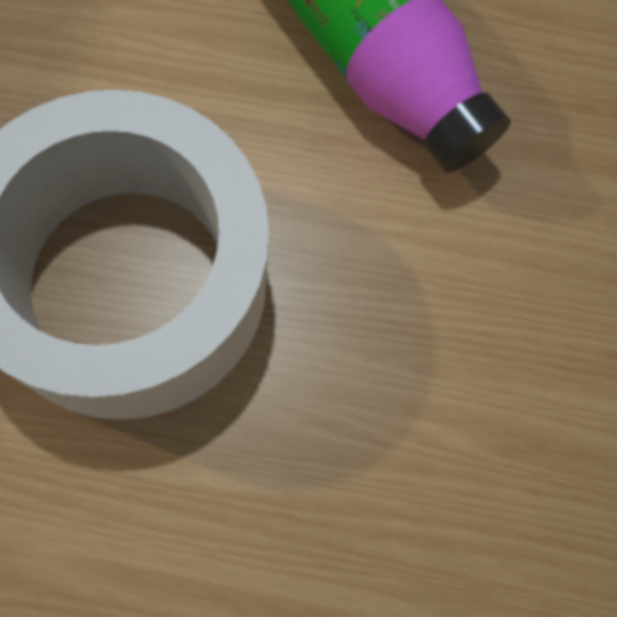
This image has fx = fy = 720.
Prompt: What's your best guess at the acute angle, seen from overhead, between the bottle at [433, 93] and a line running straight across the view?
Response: 57°

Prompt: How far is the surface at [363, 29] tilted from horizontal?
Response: 45°

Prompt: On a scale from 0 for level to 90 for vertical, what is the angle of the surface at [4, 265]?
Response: 90°

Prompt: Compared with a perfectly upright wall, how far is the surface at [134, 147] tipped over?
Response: 0°

